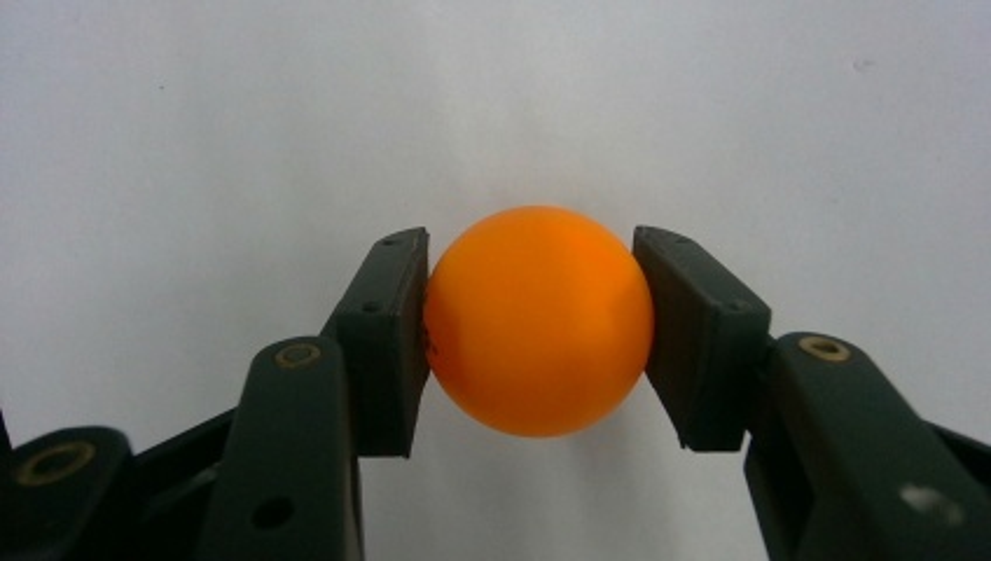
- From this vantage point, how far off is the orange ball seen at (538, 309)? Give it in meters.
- about 0.085 meters
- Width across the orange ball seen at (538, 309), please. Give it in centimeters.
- about 4.0 centimeters
